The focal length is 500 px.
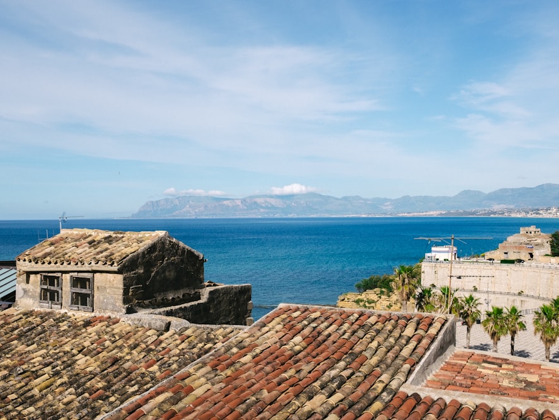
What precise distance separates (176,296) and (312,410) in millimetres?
8380

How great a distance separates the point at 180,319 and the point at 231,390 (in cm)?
484

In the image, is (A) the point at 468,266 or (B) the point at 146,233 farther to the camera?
(A) the point at 468,266

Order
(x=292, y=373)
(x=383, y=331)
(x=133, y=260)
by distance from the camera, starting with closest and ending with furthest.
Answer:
(x=292, y=373) < (x=383, y=331) < (x=133, y=260)

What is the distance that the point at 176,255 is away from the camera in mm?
14787

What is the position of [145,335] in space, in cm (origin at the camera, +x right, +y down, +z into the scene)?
(-321, 302, 1198)

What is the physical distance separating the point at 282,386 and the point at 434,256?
248 feet

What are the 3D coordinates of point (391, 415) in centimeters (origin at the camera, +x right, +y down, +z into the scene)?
(160, 295, 720)

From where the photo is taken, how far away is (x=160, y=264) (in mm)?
14230

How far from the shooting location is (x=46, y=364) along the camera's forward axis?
10.8 meters

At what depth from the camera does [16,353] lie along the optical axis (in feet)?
37.9

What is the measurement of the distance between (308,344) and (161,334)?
163 inches

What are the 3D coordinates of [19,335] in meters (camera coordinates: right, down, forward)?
(-6.61, 3.19, 12.68)

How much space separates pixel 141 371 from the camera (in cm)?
1027

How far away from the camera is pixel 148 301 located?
13782 mm

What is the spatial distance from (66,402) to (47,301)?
19.6 feet

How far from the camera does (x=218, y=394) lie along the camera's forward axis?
785 centimetres

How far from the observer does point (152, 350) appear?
37.0 feet

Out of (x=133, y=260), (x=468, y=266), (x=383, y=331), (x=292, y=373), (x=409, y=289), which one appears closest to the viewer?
(x=292, y=373)

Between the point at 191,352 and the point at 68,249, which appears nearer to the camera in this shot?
the point at 191,352

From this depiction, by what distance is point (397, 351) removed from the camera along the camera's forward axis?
9.18 m

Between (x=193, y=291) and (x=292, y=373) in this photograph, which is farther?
(x=193, y=291)

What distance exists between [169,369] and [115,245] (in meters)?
5.15
